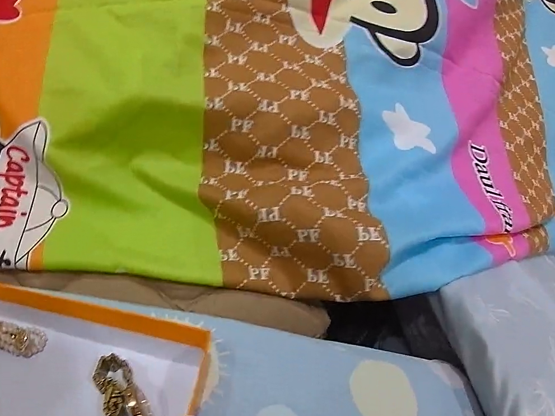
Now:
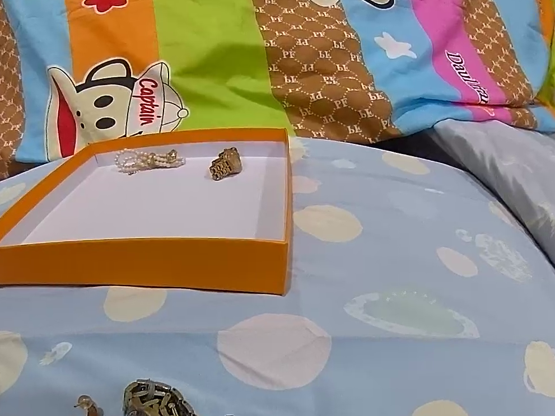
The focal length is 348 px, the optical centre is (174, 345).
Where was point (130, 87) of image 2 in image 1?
out of view
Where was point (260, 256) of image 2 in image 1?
out of view
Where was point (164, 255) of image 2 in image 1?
out of view
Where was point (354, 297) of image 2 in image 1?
out of view
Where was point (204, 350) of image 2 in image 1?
out of view
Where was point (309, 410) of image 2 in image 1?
out of view
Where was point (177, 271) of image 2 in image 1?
out of view
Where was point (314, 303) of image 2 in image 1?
out of view
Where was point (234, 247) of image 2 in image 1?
out of view
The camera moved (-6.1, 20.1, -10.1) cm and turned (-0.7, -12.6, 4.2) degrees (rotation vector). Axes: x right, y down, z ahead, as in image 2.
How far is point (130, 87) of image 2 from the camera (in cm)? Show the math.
Same point in image 1: out of view, so can't triangulate
Depth by eye ≈ 39.6 cm
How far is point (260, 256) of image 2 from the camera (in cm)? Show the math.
Same point in image 1: out of view, so can't triangulate
Depth by eye ≈ 15.2 cm
